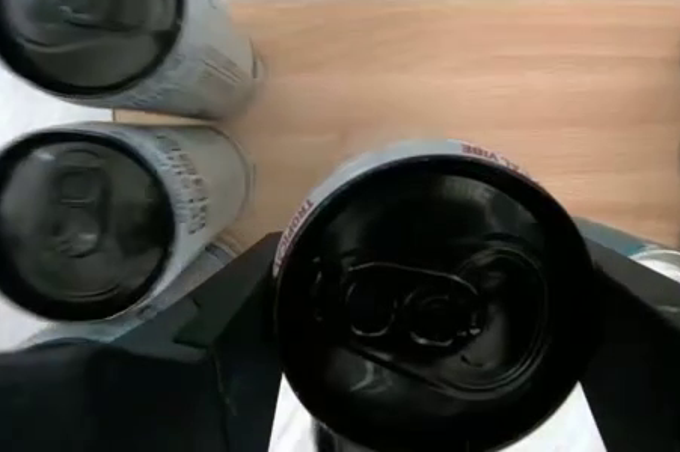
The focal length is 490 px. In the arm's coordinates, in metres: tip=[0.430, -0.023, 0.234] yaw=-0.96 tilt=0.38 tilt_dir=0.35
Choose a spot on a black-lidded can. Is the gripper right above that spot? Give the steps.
Black-lidded can: pixel (436, 321)
Going straight down, the gripper lands at: (420, 265)
Error right in the picture: about -0.003 m
Error up in the picture: about -0.005 m
Picture right, in the arm's axes = (cos(yaw), sin(yaw)) = (cos(-0.96), sin(-0.96)) = (0.574, -0.819)
Picture up, in the arm's axes = (-sin(yaw), cos(yaw)) = (0.819, 0.574)
Move = error right * picture right + error up * picture up = -0.003 * (0.574, -0.819) + (-0.005) * (0.819, 0.574) = (-0.006, 0.000) m
Target = tip + move = (0.430, -0.023) + (-0.006, 0.000) = (0.424, -0.023) m
Distance to move = sqrt((-0.006)^2 + 0.000^2) = 0.006 m
Lined up (within 0.02 m)? 0.006 < 0.02, so yes
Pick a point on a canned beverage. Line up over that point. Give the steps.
Canned beverage: pixel (107, 198)
Going straight down, the gripper lands at: (420, 265)
Error right in the picture: about -0.079 m
Error up in the picture: about 0.014 m
Picture right, in the arm's axes = (cos(yaw), sin(yaw)) = (cos(-0.96), sin(-0.96)) = (0.574, -0.819)
Picture up, in the arm's axes = (-sin(yaw), cos(yaw)) = (0.819, 0.574)
Move = error right * picture right + error up * picture up = -0.079 * (0.574, -0.819) + 0.014 * (0.819, 0.574) = (-0.034, 0.073) m
Target = tip + move = (0.430, -0.023) + (-0.034, 0.073) = (0.396, 0.050) m
Distance to move = sqrt((-0.034)^2 + 0.073^2) = 0.081 m
Lined up already (within 0.02 m)? 0.081 >= 0.02, so no
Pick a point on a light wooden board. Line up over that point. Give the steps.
Light wooden board: pixel (540, 77)
Going straight down, the gripper lands at: (420, 265)
Error right in the picture: about 0.109 m
Error up in the picture: about 0.085 m
Picture right, in the arm's axes = (cos(yaw), sin(yaw)) = (cos(-0.96), sin(-0.96)) = (0.574, -0.819)
Picture up, in the arm's axes = (-sin(yaw), cos(yaw)) = (0.819, 0.574)
Move = error right * picture right + error up * picture up = 0.109 * (0.574, -0.819) + 0.085 * (0.819, 0.574) = (0.132, -0.040) m
Target = tip + move = (0.430, -0.023) + (0.132, -0.040) = (0.562, -0.063) m
Distance to move = sqrt(0.132^2 + (-0.040)^2) = 0.138 m
Lined up already (within 0.02 m)? 0.138 >= 0.02, so no
